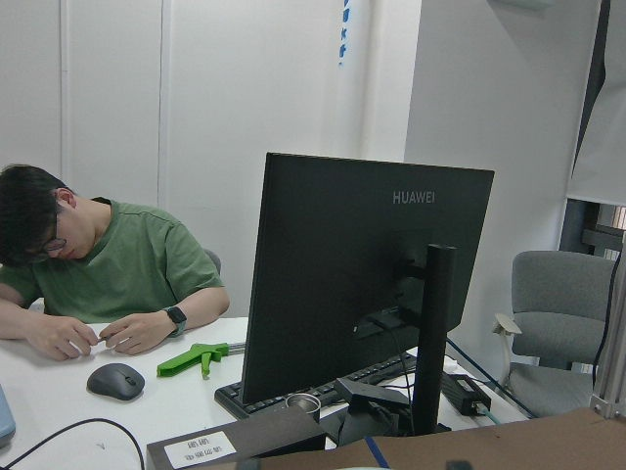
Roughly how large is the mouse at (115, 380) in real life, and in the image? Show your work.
True size: about 9.8 cm
Opposite edges: (91, 374), (143, 387)
Size in pixels = sqrt((143 - 91)^2 + (387 - 374)^2) = 54 px
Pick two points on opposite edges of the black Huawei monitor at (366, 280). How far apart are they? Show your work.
True size: about 31.3 cm
Opposite edges: (357, 369), (380, 161)
Size in pixels = sqrt((380 - 357)^2 + (369 - 161)^2) = 209 px
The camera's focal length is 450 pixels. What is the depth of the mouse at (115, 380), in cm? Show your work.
Distance from the camera = focal length * true size / size in pixels = 450 * 9.8 / 54 = 81.7 cm
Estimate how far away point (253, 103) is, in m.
2.312
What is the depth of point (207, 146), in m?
2.275
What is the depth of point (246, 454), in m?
0.576
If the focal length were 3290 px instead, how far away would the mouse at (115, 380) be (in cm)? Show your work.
Distance from the camera = focal length * true size / size in pixels = 3290 * 9.8 / 54 = 597.1 cm
